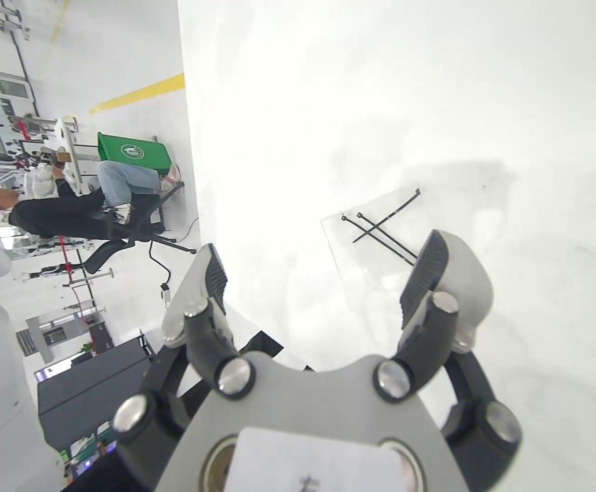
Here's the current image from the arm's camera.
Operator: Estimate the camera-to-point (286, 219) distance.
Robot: 0.28 m
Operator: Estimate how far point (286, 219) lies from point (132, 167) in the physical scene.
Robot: 2.10 m
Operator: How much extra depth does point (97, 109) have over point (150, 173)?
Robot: 1.13 m
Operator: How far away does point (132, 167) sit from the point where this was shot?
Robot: 1.70 m
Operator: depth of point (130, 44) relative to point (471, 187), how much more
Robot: 1.87 m
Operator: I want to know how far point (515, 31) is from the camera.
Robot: 0.13 m
